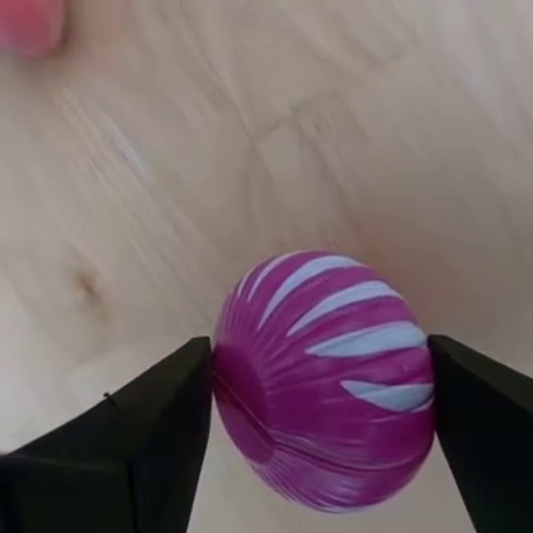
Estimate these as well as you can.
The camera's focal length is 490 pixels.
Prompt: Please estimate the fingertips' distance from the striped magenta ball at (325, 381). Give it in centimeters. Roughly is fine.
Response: 2 cm.

